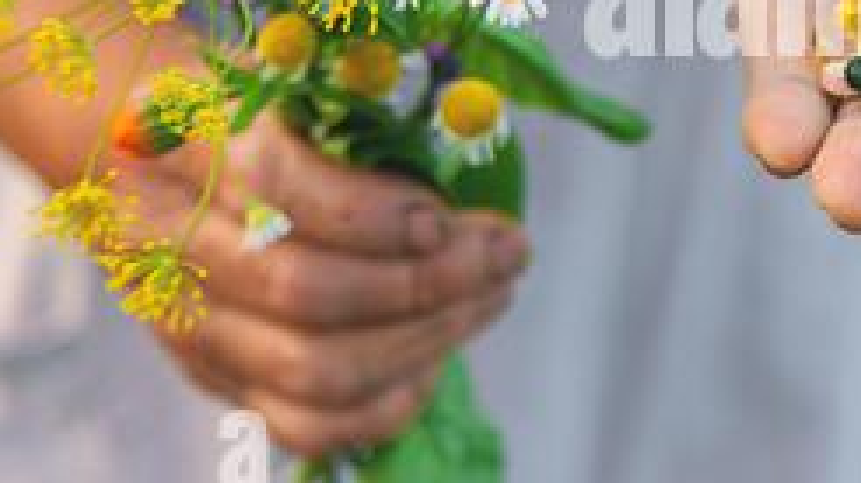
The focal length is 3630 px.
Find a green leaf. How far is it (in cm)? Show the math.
Position in the image: (544, 82)
Edge pixels: (470, 40), (642, 138)
Span in the image = sqrt((642 - 470)^2 + (138 - 40)^2) = 198 px
True span ≈ 4.4 cm
Depth = focal length * true span / span in the image = 3630 * 4.4 / 198 = 80.7 cm
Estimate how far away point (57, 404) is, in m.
0.971
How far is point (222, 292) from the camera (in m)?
0.844
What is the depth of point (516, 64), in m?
0.801
